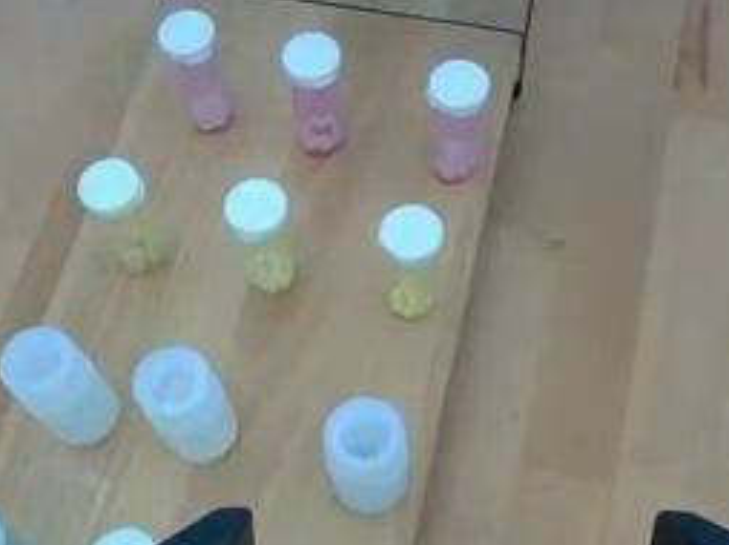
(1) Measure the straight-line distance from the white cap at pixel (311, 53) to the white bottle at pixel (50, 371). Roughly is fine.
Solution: 186 mm
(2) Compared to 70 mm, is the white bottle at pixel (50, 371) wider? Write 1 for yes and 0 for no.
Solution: 0
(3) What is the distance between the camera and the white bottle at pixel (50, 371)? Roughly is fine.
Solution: 371 mm
